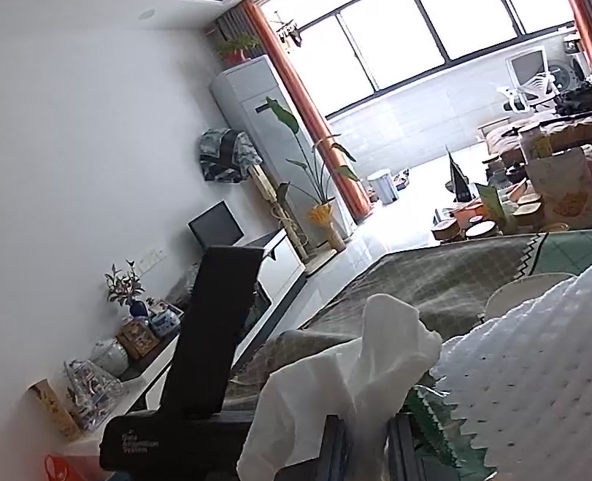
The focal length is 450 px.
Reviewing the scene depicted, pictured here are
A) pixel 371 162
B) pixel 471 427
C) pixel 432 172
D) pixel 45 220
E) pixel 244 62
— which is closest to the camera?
pixel 471 427

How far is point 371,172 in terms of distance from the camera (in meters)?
4.70

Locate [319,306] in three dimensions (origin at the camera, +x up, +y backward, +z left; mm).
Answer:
(-390, -2654, -138)

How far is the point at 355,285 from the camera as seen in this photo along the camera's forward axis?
1.639 feet

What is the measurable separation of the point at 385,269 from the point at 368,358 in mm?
379

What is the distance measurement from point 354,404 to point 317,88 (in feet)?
17.33

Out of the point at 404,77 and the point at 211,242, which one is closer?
the point at 211,242

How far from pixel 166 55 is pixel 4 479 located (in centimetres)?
310.0

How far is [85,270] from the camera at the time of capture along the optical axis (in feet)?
7.00

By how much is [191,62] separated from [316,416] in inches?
153.74

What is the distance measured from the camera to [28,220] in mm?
1952

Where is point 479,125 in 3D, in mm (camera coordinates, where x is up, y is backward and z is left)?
(1264, -4349, -1872)

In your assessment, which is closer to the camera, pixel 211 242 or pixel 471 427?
pixel 471 427

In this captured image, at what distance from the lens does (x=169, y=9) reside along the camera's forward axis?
3.10 meters

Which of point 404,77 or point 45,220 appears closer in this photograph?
point 45,220

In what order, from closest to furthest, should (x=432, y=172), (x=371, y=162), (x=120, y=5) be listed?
(x=120, y=5) → (x=432, y=172) → (x=371, y=162)

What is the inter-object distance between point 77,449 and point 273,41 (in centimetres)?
341.3

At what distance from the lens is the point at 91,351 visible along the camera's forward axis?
1960 millimetres

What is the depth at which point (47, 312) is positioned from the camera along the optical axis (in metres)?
1.86

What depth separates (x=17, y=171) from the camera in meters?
1.98

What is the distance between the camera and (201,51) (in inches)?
147.44

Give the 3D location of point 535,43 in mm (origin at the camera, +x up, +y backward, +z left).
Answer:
(2179, -3898, -2363)

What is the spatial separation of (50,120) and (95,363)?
1392mm
